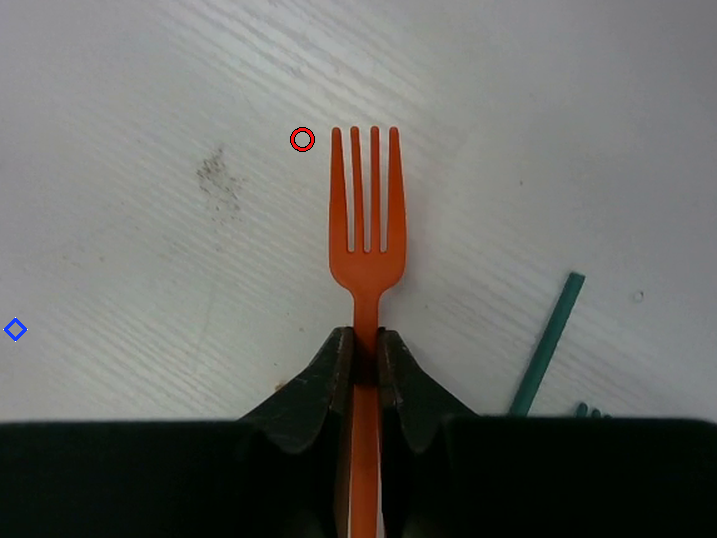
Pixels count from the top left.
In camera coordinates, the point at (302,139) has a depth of 6 inches.
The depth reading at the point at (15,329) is 7 inches.
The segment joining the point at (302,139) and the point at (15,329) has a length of 5 inches.
